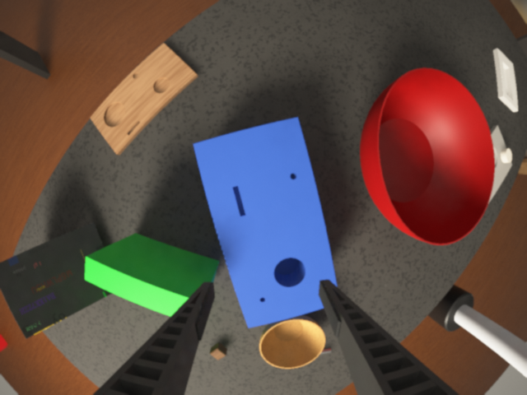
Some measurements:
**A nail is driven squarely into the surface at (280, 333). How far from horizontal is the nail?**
around 89°

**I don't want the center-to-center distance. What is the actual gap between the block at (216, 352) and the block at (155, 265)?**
around 11 centimeters

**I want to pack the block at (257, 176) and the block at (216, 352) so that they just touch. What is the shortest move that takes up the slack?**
around 10 centimeters

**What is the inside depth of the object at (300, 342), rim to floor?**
around 4 centimeters

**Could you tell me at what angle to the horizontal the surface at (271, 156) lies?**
around 0°

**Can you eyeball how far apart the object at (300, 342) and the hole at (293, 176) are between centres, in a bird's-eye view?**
around 23 centimeters

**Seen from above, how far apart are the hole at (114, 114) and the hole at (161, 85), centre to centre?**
around 8 centimeters

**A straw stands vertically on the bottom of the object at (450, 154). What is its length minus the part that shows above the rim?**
around 10 centimeters

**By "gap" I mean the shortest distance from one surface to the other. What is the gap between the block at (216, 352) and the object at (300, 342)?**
around 6 centimeters

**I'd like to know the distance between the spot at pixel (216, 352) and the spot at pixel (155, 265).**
around 18 centimeters

